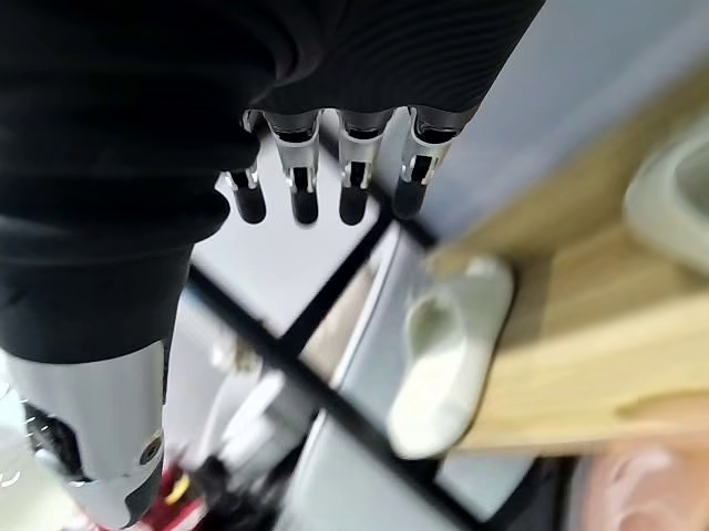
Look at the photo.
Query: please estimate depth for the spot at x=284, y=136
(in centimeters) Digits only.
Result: 12.8
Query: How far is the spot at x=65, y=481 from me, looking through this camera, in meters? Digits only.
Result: 0.076
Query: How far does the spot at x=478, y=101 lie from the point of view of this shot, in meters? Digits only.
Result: 0.086
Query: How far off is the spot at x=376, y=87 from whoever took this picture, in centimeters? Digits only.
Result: 7.5
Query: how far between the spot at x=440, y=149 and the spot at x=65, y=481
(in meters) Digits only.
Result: 0.143
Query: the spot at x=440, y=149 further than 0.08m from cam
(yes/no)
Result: yes
